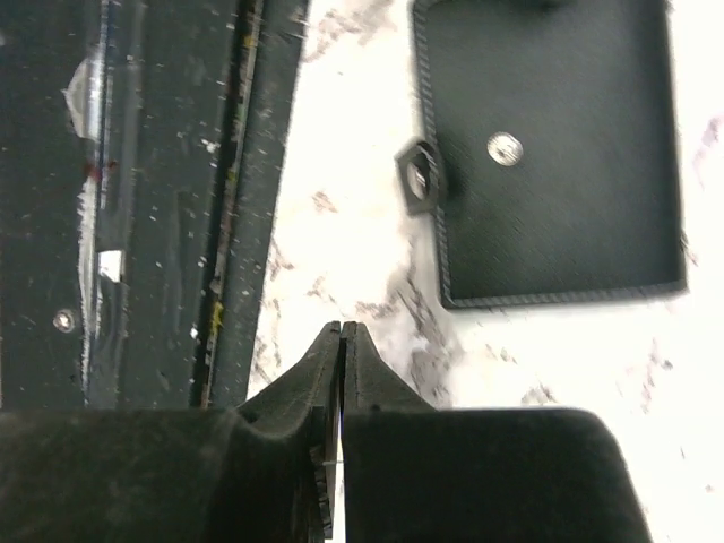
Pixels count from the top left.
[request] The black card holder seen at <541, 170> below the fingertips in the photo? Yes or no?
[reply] No.
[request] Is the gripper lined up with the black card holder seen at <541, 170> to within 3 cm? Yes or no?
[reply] No.
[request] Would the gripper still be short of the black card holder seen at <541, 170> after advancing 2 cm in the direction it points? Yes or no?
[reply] Yes.
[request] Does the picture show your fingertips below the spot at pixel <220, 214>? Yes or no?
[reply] Yes.
